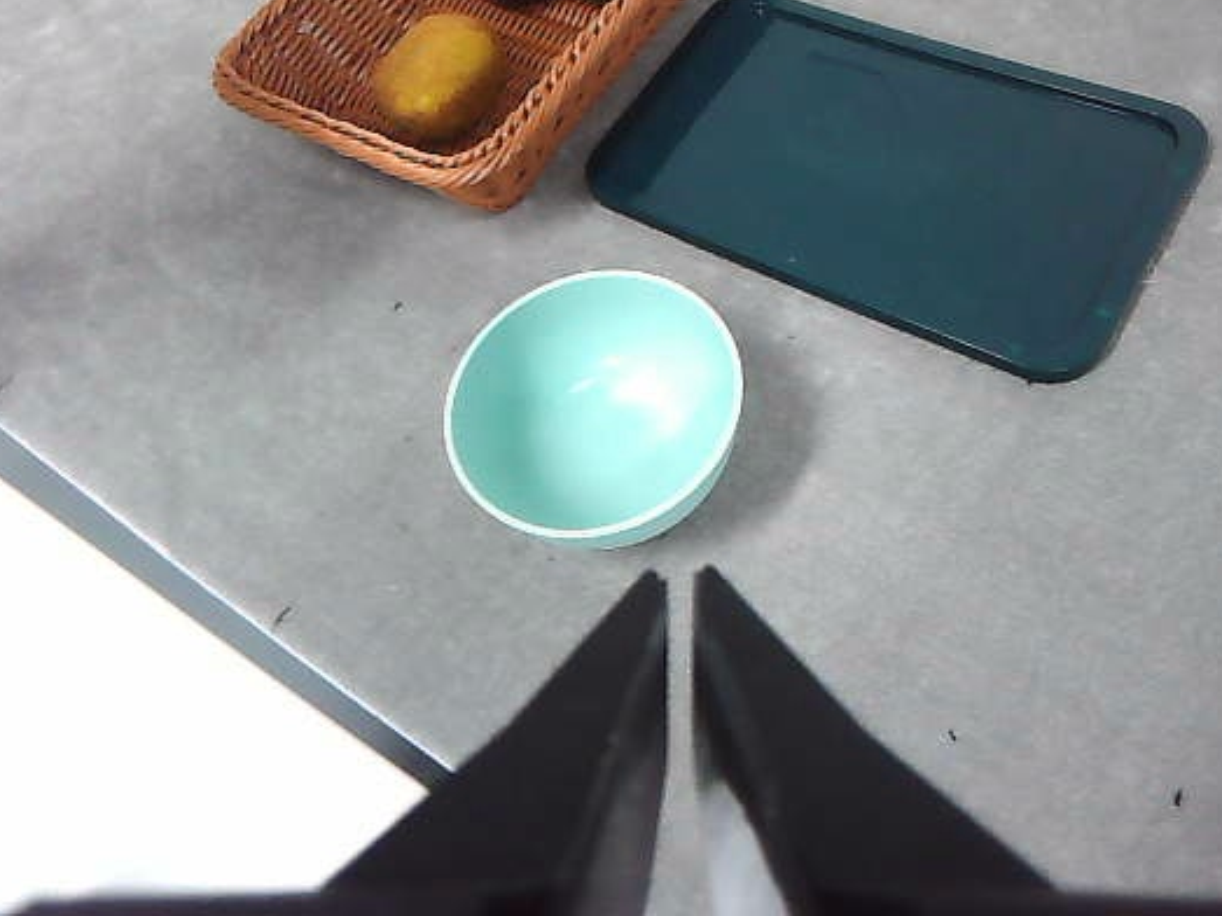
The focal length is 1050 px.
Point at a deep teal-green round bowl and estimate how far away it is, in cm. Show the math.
Pixel: (594, 403)
Opposite edges: (560, 540), (627, 272)
Size in pixels = √((627 − 560)² + (540 − 272)²) = 276 px
Actual size ≈ 11.3 cm
Depth = focal length × actual size ÷ size in pixels = 1050 × 11.3 ÷ 276 = 43.0 cm
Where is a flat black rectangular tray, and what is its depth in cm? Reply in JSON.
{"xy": [903, 178], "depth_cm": 50.4}
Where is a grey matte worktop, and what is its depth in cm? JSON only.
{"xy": [1218, 564], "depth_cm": 39.0}
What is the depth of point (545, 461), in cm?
45.0
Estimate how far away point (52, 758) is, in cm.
42.7
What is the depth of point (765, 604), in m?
0.41
